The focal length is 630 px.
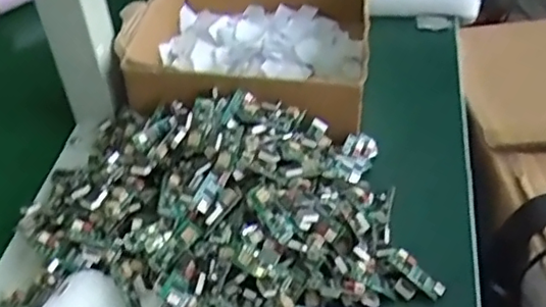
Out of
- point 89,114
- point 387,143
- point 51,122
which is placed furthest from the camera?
point 51,122

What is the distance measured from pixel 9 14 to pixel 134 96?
0.281 metres

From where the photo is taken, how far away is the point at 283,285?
0.417 metres

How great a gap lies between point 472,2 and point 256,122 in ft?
1.004

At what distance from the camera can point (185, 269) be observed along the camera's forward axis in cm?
42.3

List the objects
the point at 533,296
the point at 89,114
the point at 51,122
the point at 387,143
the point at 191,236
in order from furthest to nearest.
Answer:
the point at 51,122, the point at 387,143, the point at 89,114, the point at 533,296, the point at 191,236

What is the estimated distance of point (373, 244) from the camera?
0.454m

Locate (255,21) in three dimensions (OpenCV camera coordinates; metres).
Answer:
(-0.017, -0.128, 0.608)

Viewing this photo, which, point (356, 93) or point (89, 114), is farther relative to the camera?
point (89, 114)

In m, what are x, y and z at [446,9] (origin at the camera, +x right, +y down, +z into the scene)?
(0.180, -0.150, 0.666)

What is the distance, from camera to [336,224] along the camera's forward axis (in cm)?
44.2

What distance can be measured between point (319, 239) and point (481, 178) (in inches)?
6.34

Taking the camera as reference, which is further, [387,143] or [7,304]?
[387,143]

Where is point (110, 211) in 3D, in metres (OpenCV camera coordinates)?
(-0.114, 0.041, 0.442)

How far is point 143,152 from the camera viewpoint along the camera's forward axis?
472 millimetres

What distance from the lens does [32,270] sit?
0.449 metres

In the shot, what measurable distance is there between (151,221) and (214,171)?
0.189ft

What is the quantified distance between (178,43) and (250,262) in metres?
0.275

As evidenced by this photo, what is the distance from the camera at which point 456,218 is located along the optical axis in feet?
2.022

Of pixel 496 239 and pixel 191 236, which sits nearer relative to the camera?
pixel 191 236

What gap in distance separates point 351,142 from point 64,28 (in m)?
0.243

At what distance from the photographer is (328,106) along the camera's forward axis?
50.1cm

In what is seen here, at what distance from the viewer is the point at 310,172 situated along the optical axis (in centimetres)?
46.9
